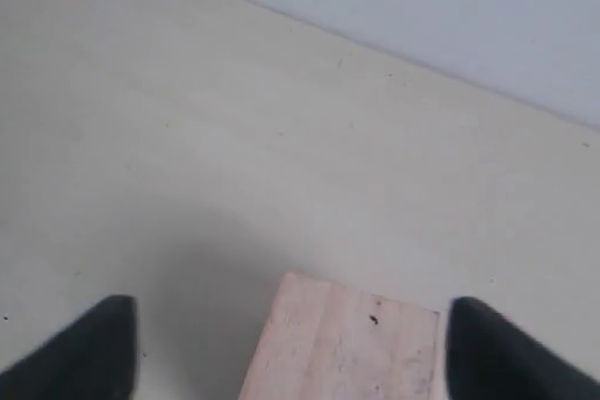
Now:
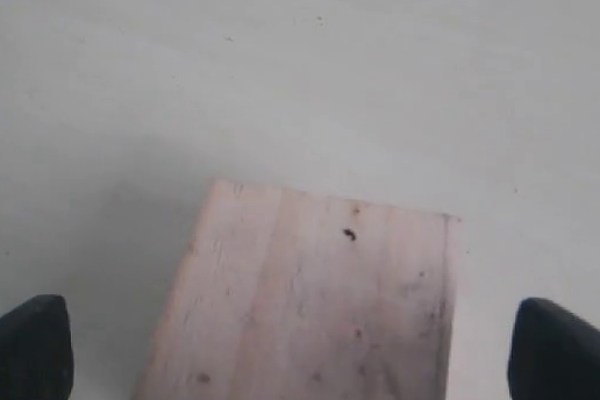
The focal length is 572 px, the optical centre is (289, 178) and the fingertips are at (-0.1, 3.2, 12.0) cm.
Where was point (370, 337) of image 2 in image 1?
[384, 391]
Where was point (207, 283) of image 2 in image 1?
[280, 344]
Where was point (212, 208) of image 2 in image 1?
[282, 292]
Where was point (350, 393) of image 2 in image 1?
out of view
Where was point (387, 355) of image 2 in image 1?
out of view
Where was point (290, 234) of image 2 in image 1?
[335, 315]
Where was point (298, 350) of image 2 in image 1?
[338, 395]
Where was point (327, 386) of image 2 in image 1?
out of view
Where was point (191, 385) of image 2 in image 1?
out of view
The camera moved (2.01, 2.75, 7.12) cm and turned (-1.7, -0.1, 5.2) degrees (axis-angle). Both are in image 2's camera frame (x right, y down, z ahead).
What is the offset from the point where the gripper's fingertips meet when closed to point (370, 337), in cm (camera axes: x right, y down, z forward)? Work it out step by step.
In image 1: (384, 391)
Lens distortion: small
With the camera's turn undone = (384, 391) rotated by (1.7, 0.1, -5.2) degrees = (402, 363)
Shift in x = 402 - 370 = 32 px
Pixels from centre = 402 - 289 = 113 px
Depth = (focal length * move right - pixels from centre * move ahead) / shift = (572 * 2.01 - 113 * 7.12) / 32 = (1149.72 - 804.56) / 32 = 345.16 / 32 = 10.8 cm
Right of the camera = (x - centre x) * depth / focal length = (370 - 289) * 10.8 / 572 = 1.5 cm
Down from the camera = (y - centre y) * depth / focal length = (337 - 178) * 10.8 / 572 = 3.0 cm
Offset = (right, down, depth) - fingertips = (1.5, 3.0, 10.8) - (-0.1, 3.2, 12.0) = (1.6, -0.2, -1.2) cm
Between the fingers? yes
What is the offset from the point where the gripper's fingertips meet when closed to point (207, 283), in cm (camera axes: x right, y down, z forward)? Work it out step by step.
In image 1: (280, 344)
Lens distortion: small
With the camera's turn undone = (280, 344) rotated by (1.7, 0.1, -5.2) degrees = (295, 326)
Shift in x = 295 - 207 = 88 px
Pixels from centre = 295 - 289 = 6 px
Depth = (focal length * move right - pixels from centre * move ahead) / shift = (572 * 2.01 - 6 * 7.12) / 88 = (1149.72 - 42.72) / 88 = 1107 / 88 = 12.6 cm
Right of the camera = (x - centre x) * depth / focal length = (207 - 289) * 12.6 / 572 = -1.8 cm
Down from the camera = (y - centre y) * depth / focal length = (283 - 178) * 12.6 / 572 = 2.3 cm
Offset = (right, down, depth) - fingertips = (-1.8, 2.3, 12.6) - (-0.1, 3.2, 12.0) = (-1.7, -0.9, 0.6) cm
Between the fingers? maybe
